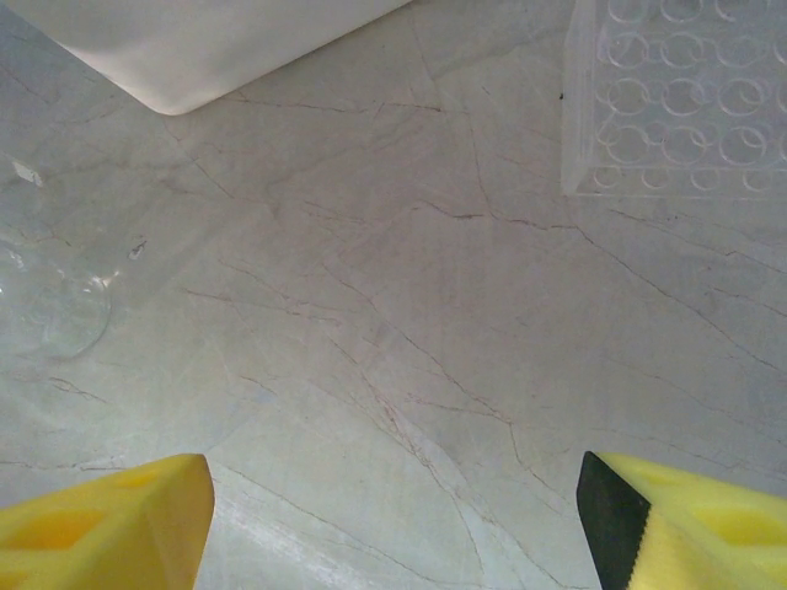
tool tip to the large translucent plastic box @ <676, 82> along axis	128 millimetres.
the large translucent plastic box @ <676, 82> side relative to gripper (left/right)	Right.
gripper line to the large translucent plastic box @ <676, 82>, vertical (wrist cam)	Up by 65 millimetres.
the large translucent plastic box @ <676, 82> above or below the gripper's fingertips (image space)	Above.
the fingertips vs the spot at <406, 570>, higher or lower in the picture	Higher.
